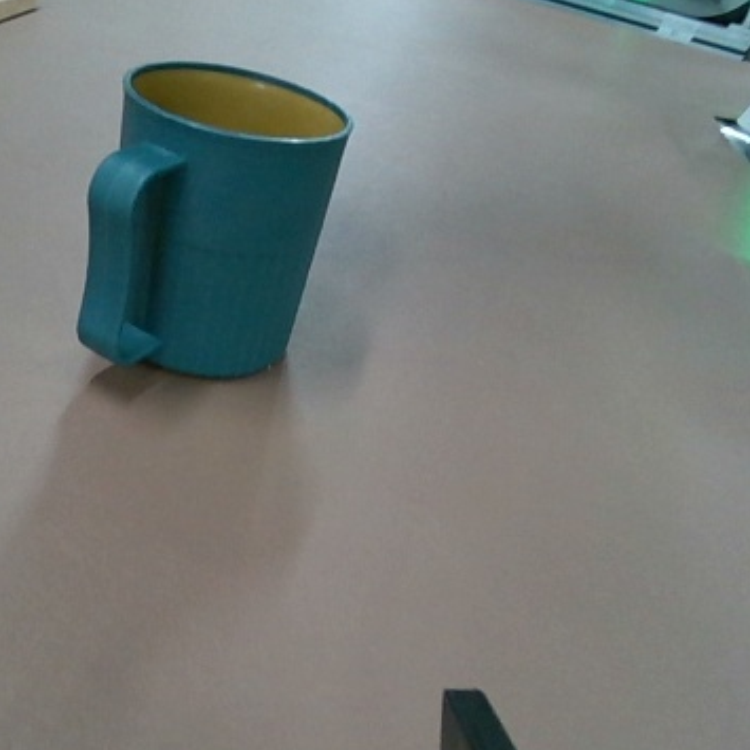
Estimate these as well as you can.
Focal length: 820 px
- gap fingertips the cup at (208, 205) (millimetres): 164
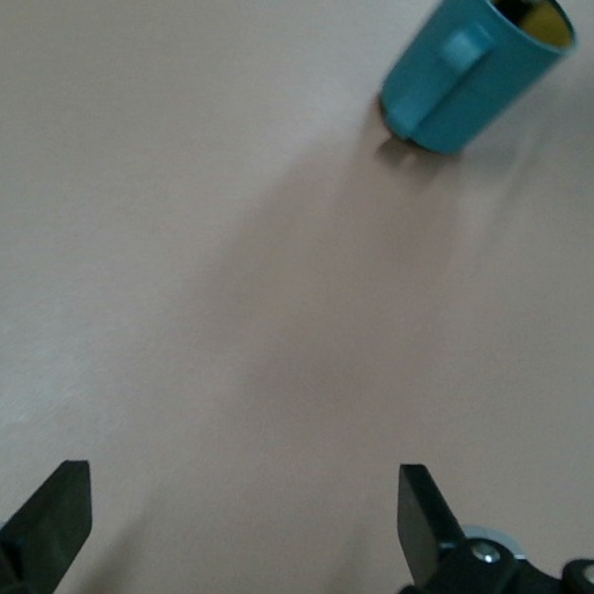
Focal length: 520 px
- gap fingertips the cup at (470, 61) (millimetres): 250
